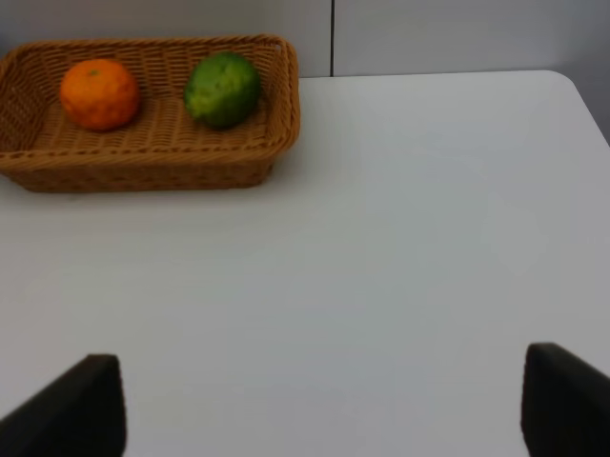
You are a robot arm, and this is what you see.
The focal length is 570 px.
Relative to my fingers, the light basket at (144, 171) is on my left.
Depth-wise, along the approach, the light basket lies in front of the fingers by 39.8 centimeters.
